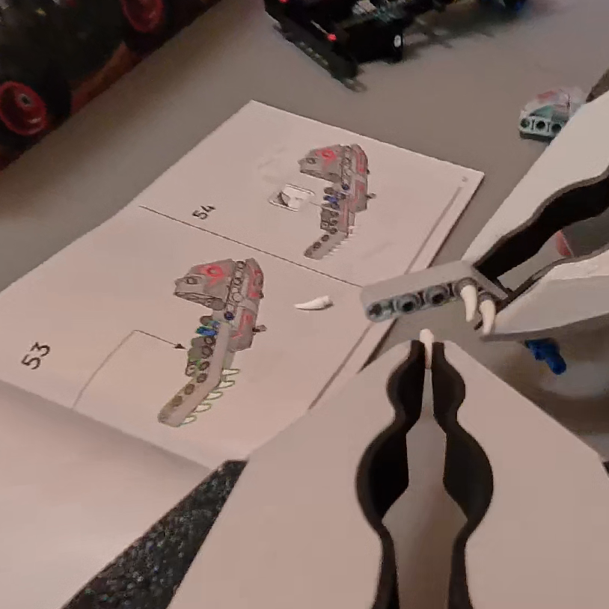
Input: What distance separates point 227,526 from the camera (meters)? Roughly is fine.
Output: ~0.08 m
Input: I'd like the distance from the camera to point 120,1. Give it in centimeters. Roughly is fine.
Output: ~35 cm
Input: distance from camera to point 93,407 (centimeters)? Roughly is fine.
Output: ~21 cm
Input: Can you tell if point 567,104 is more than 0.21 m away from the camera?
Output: Yep
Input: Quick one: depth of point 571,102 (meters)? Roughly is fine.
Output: ~0.31 m
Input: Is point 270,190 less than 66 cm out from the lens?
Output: Yep
